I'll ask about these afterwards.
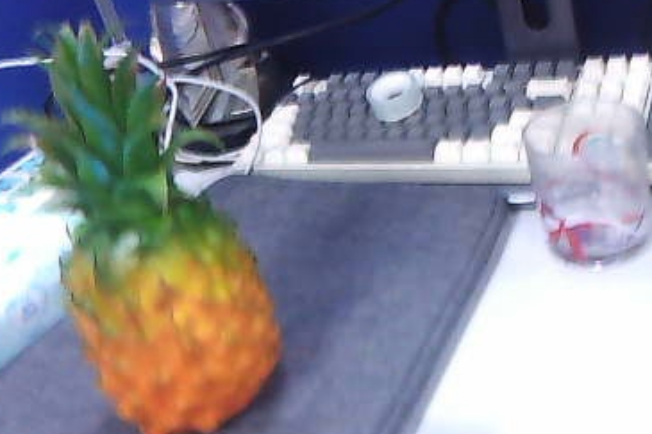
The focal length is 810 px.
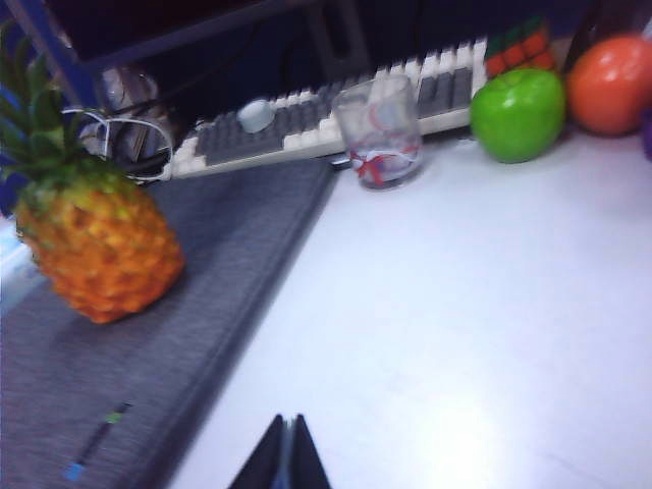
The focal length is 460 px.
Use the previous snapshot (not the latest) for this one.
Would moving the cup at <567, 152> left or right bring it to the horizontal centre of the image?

left

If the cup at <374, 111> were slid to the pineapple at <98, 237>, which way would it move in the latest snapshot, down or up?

down

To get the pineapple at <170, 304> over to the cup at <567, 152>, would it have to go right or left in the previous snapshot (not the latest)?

right

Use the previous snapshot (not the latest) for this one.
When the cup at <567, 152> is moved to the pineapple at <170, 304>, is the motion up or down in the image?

down

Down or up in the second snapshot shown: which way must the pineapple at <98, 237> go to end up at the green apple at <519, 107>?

up

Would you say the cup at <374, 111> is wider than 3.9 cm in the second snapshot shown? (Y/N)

Y

